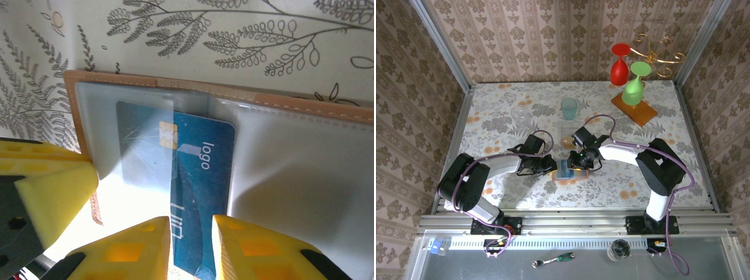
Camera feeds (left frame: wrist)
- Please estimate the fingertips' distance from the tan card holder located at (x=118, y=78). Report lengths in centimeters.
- It's 7.3cm.
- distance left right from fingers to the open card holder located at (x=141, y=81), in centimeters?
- 2.2cm left, more or less.
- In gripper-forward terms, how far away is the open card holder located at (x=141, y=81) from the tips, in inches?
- Something like 1.3in.
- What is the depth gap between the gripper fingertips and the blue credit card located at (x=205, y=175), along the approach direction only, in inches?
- 0.4in from the fingertips.
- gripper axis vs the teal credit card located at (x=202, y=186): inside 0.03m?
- yes
